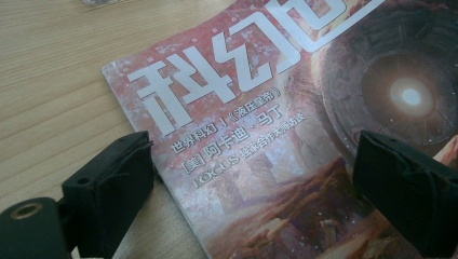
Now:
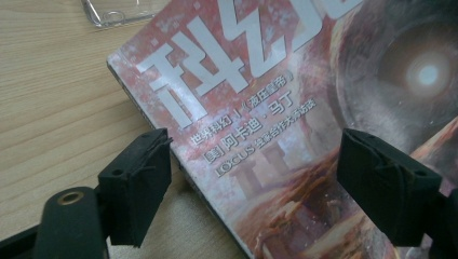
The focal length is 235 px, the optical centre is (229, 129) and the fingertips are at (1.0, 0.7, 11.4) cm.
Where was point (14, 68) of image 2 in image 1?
[1, 55]
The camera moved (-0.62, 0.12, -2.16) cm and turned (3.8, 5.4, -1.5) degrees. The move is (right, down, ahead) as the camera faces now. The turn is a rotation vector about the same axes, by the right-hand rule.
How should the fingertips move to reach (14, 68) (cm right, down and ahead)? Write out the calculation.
Match in image 1: (1, 55)
Lens distortion: small
Without the rotation = (1, 55) rotated by (-3.8, -5.4, 1.5) degrees = (-39, 58)
Parallax in x = -39 − 14 = -53 px
Pixels from centre = -39 − 229 = -268 px
Depth = (focal length × move right − pixels from centre × move ahead) ÷ parallax = (235 × (-0.62) − (-268) × (-2.16)) ÷ (-53) = (-145.7 − 578.88) ÷ (-53) = -724.58 ÷ (-53) = 13.7 cm
Right of the camera = (x − centre x) × depth ÷ focal length = (14 − 229) × 13.7 ÷ 235 = -12.5 cm
Down from the camera = (y − centre y) × depth ÷ focal length = (68 − 129) × 13.7 ÷ 235 = -3.6 cm
From the fingertips = (right, down, depth) − fingertips = (-12.5, -3.6, 13.7) − (1.0, 0.7, 11.4) = (-13.5, -4.3, 2.3) cm
Between the fingers? no
